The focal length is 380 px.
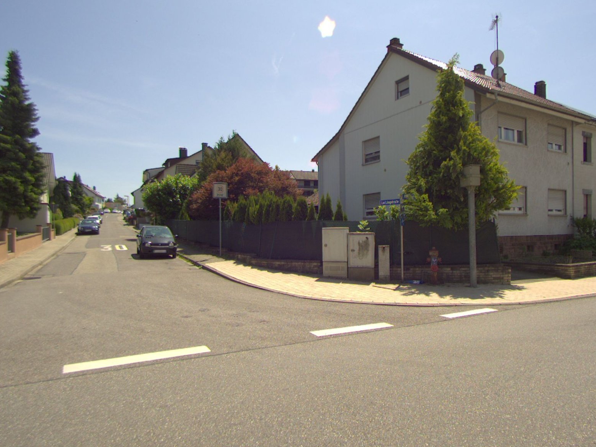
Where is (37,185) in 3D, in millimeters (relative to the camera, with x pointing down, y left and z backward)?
(-2790, 19630, -28727)

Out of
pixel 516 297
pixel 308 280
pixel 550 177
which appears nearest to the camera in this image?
pixel 516 297

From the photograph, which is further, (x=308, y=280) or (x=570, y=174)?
(x=570, y=174)

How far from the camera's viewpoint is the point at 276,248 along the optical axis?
13.2m

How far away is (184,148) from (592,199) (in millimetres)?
52149

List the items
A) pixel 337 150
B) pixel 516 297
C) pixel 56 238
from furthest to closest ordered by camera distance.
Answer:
1. pixel 56 238
2. pixel 337 150
3. pixel 516 297

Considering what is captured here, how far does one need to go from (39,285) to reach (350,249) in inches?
317

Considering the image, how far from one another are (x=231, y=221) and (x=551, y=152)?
52.8 feet

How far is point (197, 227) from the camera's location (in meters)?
21.7

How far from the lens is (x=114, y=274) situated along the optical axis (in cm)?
1131

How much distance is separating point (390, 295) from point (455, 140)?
5538 millimetres

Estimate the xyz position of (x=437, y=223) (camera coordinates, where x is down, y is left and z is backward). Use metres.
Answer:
(0.01, -4.11, -11.15)

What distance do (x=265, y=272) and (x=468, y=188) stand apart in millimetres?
6325

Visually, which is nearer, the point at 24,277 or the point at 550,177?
the point at 24,277

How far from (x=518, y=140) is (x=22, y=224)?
33251 millimetres

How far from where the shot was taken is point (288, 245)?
1290 centimetres

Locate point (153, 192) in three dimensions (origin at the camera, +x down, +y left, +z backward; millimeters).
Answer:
(-2391, 11661, -30549)

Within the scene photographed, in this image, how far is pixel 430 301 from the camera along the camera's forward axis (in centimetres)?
828

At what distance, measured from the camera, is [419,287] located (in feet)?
31.9

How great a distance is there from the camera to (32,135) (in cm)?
2945

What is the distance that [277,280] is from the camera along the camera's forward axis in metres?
10.5

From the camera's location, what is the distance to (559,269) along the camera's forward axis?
13260 millimetres

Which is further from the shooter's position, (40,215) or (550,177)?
(40,215)
